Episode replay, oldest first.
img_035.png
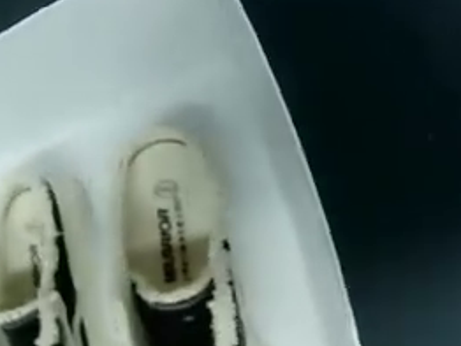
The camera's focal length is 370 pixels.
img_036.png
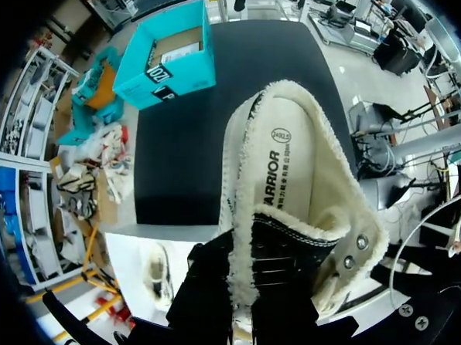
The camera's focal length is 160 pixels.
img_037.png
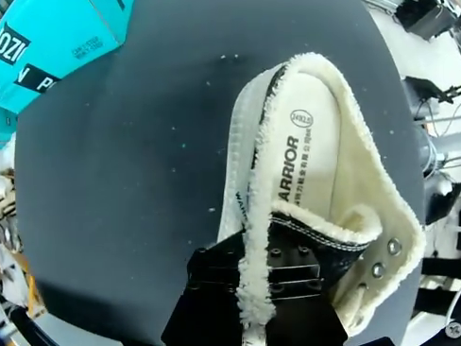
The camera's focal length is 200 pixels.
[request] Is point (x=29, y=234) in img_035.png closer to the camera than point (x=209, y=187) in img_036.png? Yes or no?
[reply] Yes
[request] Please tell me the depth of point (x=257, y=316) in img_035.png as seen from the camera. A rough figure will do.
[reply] 0.26 metres
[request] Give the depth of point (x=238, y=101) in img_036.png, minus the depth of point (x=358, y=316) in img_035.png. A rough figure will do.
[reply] 0.19 metres
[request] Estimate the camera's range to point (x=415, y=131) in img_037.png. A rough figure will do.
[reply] 0.21 metres
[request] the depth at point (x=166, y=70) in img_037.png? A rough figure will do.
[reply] 0.20 metres
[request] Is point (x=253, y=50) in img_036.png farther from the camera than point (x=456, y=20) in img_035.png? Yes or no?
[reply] Yes
